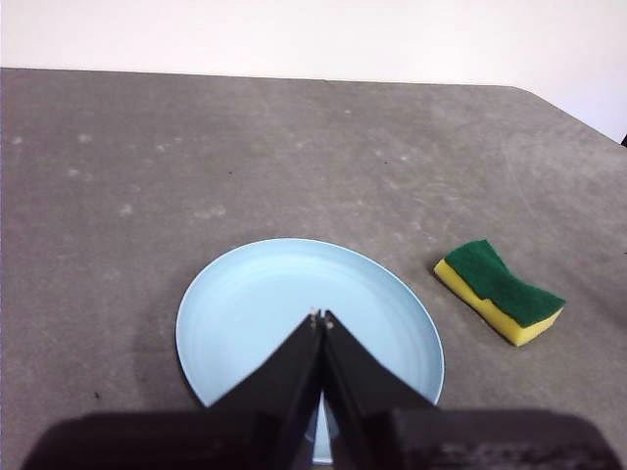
the spot at <267, 73> camera depth = 79.0 cm.
the spot at <421, 165> camera depth = 65.3 cm.
the spot at <439, 307> camera depth = 42.3 cm.
